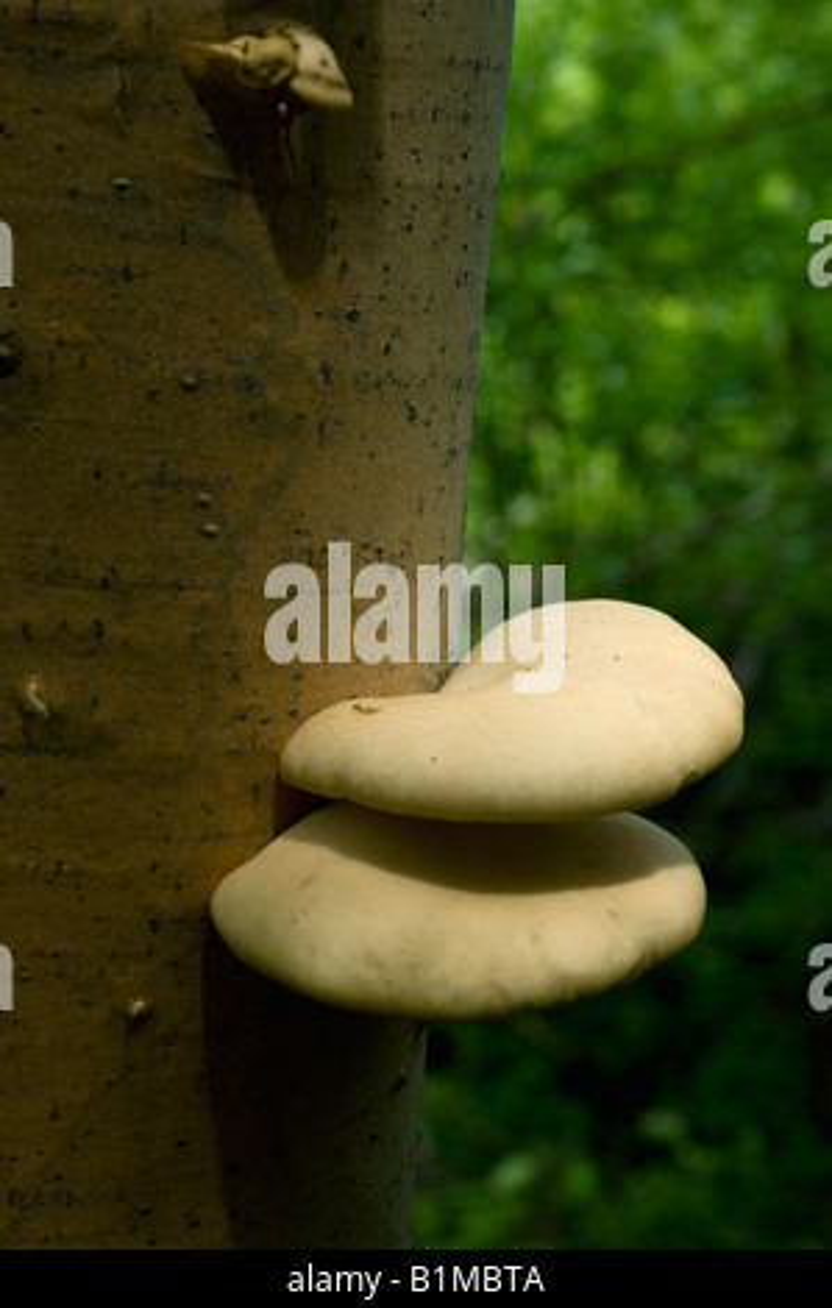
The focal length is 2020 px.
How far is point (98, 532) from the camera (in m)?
0.495
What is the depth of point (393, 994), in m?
0.497
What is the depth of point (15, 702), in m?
0.501
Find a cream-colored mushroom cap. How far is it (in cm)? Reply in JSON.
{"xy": [457, 911], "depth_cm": 51.1}
